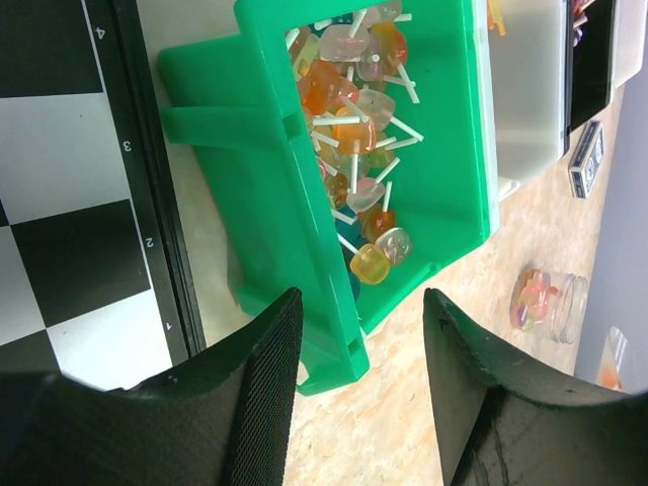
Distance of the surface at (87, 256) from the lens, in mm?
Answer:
About 155 millimeters.
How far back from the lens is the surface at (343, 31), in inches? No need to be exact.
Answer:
About 7 inches.
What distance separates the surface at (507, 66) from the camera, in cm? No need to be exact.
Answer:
About 29 centimeters.
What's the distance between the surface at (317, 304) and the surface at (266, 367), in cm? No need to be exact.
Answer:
About 8 centimeters.
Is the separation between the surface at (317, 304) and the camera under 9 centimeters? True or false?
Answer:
False.
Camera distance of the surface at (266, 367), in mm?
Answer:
About 93 millimeters.
